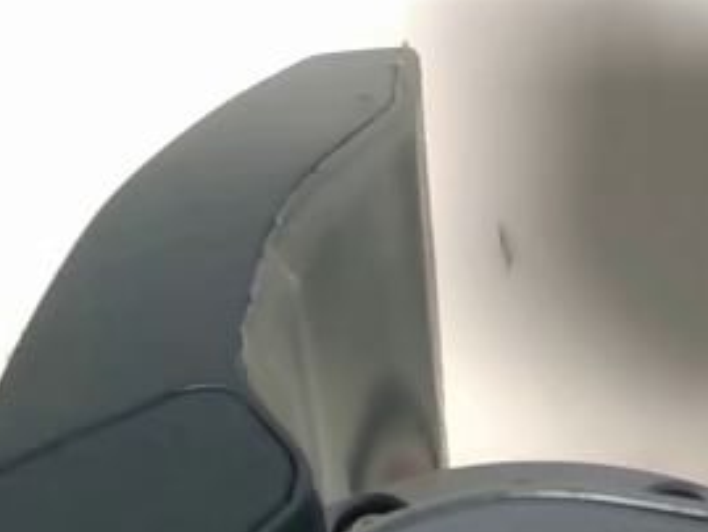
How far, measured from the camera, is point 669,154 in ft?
0.755

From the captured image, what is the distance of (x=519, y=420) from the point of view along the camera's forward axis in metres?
0.280

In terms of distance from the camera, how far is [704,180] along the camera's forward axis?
23.2cm

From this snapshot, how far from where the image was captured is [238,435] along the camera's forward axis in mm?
73

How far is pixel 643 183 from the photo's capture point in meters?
0.236

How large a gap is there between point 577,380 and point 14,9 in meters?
0.169

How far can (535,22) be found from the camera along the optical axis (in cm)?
22.1

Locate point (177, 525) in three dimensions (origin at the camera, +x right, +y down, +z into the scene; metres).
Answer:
(-0.011, 0.016, 0.069)

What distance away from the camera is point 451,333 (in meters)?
0.270

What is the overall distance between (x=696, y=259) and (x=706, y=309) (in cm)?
1.5

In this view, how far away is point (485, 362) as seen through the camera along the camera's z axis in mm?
272

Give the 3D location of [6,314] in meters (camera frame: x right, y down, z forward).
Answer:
(-0.097, 0.013, 0.298)

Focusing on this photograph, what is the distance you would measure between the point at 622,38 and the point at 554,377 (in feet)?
0.309

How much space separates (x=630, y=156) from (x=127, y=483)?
18.4cm

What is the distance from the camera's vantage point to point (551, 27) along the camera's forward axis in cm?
22.0

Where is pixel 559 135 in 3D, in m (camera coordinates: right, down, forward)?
(0.047, -0.030, 0.234)
